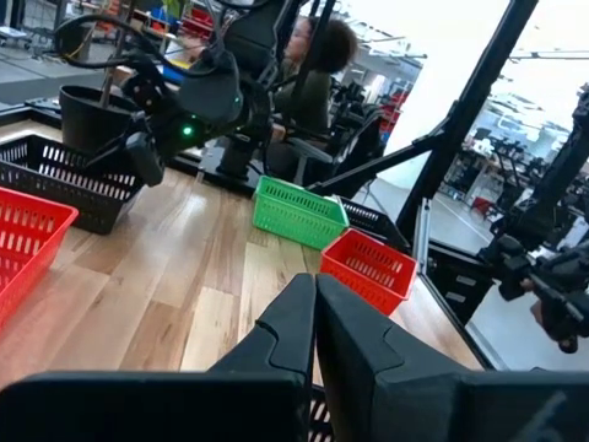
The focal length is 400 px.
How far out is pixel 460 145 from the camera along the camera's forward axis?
0.788 metres

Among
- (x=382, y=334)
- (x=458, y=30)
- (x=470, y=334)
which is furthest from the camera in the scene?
(x=458, y=30)

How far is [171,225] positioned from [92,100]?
257 mm

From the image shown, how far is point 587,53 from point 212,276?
4.985 m

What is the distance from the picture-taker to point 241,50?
48.0 cm

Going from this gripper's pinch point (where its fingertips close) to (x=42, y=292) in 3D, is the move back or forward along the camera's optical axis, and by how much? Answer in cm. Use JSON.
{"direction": "forward", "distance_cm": 23.0}

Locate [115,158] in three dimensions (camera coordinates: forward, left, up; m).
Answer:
(0.498, 0.227, 0.079)

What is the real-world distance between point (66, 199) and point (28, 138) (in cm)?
13.9

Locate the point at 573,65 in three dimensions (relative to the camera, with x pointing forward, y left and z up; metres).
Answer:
(4.064, -2.820, 1.570)

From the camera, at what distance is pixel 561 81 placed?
4140 millimetres

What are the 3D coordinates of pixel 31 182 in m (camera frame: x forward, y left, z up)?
(0.428, 0.291, 0.043)

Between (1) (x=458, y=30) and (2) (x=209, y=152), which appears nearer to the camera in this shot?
(2) (x=209, y=152)

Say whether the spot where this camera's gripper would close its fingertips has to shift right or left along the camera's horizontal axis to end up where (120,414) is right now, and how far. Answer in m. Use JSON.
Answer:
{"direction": "left", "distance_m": 0.022}

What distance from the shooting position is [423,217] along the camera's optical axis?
2.651 feet

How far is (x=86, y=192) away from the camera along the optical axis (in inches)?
17.07

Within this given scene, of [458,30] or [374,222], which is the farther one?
[458,30]

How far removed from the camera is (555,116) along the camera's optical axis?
13.827 feet

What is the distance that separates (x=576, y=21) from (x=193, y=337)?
16.822 feet

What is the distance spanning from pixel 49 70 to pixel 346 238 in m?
4.337

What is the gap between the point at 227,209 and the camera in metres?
0.676

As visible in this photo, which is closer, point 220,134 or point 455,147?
point 220,134

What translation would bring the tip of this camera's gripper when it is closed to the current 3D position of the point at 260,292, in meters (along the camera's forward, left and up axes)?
(0.369, 0.048, -0.067)

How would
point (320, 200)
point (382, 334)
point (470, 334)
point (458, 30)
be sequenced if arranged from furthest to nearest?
point (458, 30)
point (320, 200)
point (470, 334)
point (382, 334)

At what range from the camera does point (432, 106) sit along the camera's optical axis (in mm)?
3808

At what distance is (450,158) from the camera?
0.797 meters

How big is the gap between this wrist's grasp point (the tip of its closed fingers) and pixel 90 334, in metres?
0.284

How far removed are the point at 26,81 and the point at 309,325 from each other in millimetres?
4144
